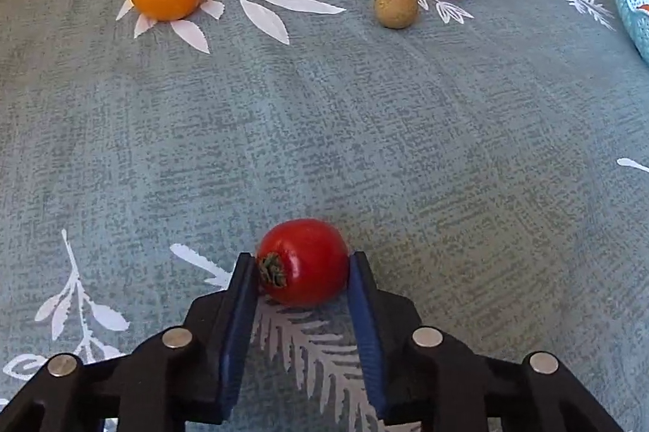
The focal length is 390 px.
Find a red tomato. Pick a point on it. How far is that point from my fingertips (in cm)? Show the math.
Where the fingertips would meet: at (300, 266), depth ≈ 13.1 cm
Red tomato: at (304, 256), depth ≈ 11.0 cm
Forward = object depth - fingertip depth = 11.0 - 13.1 = -2.1 cm
Right of the fingertips ≈ 0.1 cm
Down from the fingertips ≈ -0.8 cm
Distance = √(forward² + right² + down²) = √((-2.1)² + 0.1² + (-0.8)²) = 2.2 cm
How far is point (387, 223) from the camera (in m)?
0.14
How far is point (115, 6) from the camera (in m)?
0.22
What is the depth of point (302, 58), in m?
0.19
